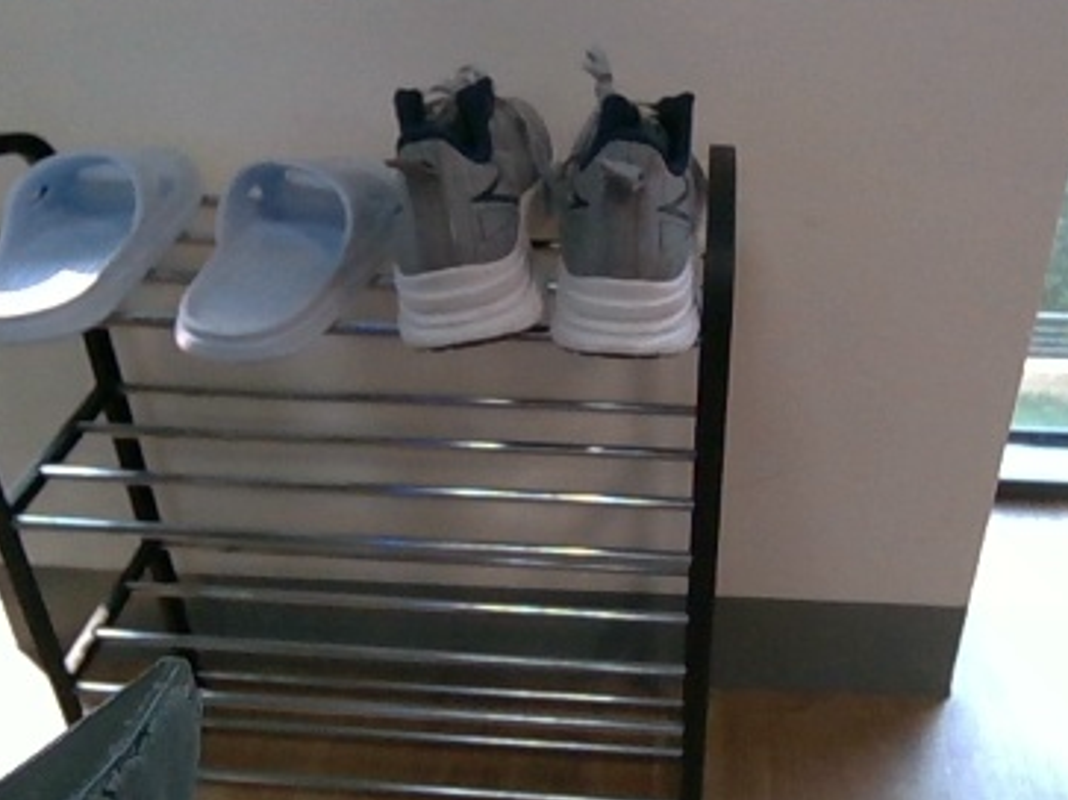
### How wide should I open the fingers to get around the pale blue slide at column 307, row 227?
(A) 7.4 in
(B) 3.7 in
B

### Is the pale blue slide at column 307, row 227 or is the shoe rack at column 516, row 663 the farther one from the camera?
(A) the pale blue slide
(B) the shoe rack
B

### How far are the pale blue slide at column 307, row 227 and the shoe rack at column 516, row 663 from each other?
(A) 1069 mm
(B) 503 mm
B

